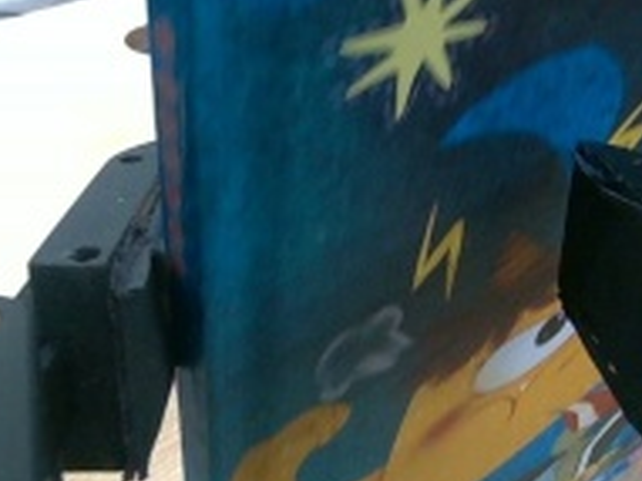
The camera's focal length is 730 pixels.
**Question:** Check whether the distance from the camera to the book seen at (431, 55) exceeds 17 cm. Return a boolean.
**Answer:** False

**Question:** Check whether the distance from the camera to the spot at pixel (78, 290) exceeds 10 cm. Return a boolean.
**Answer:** False

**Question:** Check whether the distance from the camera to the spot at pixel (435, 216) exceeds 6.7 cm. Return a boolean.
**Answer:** True

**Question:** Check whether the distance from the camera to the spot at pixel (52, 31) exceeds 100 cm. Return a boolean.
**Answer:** False

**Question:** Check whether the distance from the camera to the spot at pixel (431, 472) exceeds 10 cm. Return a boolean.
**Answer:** True

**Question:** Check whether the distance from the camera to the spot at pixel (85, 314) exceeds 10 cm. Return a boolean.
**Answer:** False

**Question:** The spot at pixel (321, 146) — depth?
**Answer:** Depth: 7.0 cm.

